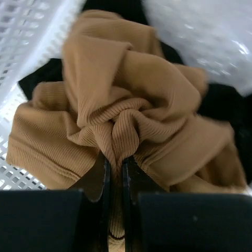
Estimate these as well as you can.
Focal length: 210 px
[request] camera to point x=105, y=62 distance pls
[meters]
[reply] 0.126 m
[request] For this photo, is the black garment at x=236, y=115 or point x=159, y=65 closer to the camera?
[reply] Point x=159, y=65
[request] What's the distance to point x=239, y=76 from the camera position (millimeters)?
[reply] 196 mm
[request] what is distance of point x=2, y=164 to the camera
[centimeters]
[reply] 26.0 cm
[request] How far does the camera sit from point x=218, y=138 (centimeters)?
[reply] 13.9 cm
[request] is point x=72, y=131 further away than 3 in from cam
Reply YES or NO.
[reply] YES
